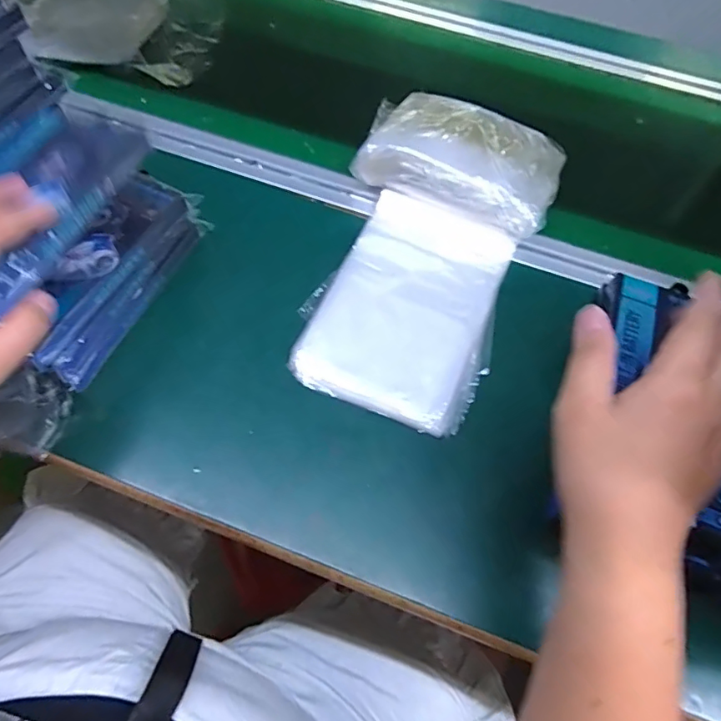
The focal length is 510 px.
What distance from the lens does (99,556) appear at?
17.37 inches

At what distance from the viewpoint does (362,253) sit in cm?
43.2

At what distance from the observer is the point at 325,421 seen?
364 millimetres

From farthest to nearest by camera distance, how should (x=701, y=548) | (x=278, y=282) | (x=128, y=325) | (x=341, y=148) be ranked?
1. (x=341, y=148)
2. (x=278, y=282)
3. (x=128, y=325)
4. (x=701, y=548)

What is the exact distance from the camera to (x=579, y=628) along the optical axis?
0.227 meters

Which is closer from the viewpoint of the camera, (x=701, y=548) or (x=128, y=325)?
(x=701, y=548)

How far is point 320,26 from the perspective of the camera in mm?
637

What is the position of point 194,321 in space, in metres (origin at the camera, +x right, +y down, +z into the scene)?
(-0.133, -0.031, 0.406)

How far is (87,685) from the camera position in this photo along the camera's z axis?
0.310m

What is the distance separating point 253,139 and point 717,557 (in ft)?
1.691

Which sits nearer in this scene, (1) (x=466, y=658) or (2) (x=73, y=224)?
(2) (x=73, y=224)

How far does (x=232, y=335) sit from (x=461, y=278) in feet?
0.642

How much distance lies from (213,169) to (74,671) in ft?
1.362

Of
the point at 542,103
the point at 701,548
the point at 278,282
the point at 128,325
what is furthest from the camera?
the point at 542,103

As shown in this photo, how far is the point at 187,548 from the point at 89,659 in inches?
7.40

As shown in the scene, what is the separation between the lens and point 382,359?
383 millimetres

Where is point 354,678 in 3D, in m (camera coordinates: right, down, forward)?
(-0.005, 0.271, 0.433)

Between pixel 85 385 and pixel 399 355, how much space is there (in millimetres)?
227

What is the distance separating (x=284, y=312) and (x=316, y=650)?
301 millimetres

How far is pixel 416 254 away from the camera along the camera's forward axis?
44.0cm

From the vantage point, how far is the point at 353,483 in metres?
0.345

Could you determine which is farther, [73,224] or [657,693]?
[73,224]

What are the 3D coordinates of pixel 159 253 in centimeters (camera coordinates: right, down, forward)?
(-15.7, -8.4, 39.7)
